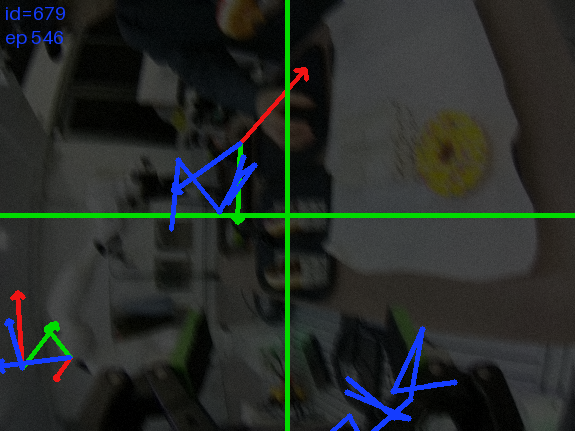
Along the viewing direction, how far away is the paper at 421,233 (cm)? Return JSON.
{"result_cm": 37.9}
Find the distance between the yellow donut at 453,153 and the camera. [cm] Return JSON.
{"result_cm": 31.5}
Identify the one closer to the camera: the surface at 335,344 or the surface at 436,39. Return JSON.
{"result": "surface at 436,39"}
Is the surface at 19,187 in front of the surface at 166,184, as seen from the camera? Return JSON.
{"result": false}
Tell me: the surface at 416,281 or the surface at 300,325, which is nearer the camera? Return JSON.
{"result": "surface at 416,281"}
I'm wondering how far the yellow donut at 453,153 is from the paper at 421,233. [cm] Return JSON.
{"result_cm": 11.0}
